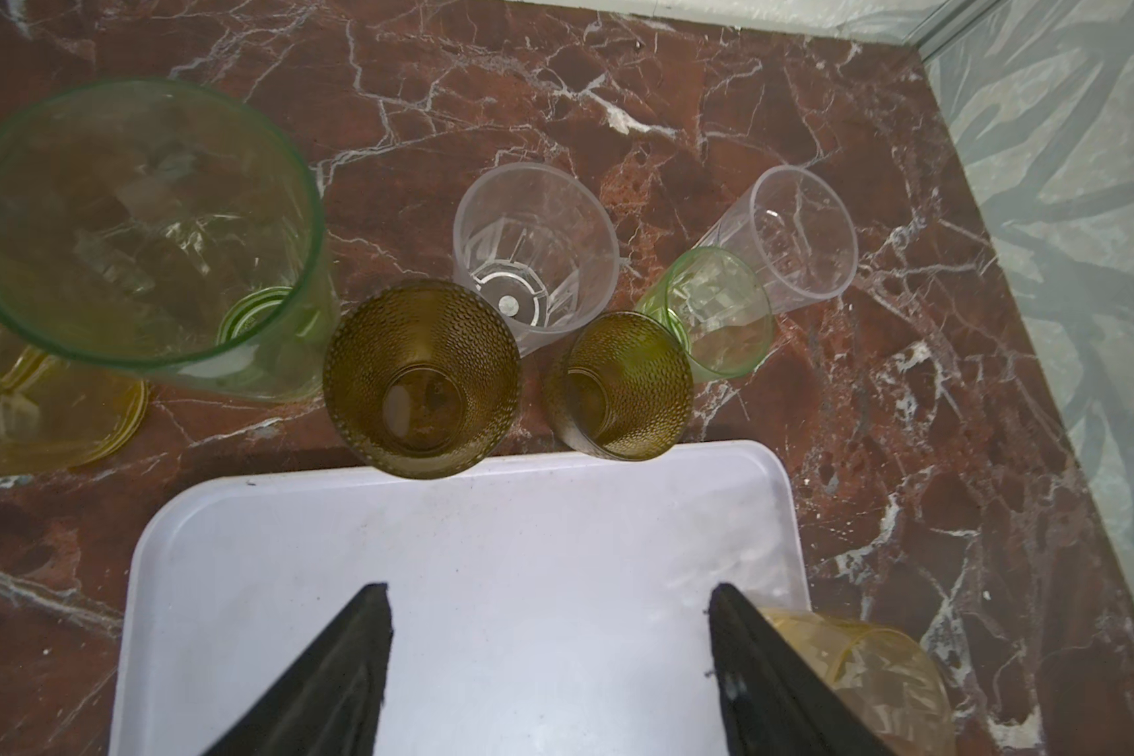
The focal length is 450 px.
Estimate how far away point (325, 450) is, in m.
0.248
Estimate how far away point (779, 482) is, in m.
0.322
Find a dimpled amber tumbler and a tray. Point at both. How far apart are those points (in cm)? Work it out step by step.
Dimpled amber tumbler: pixel (400, 344), depth ≈ 21.9 cm
Tray: pixel (550, 564), depth ≈ 26.9 cm
Difference in the image plane ≈ 14.3 cm
Depth difference = 26.9 − 21.9 = 5.0 cm
Distance = √(difference in the image plane² + depth difference²) = √(14.3² + 5.0²) = 15.1 cm
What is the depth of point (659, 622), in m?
0.281
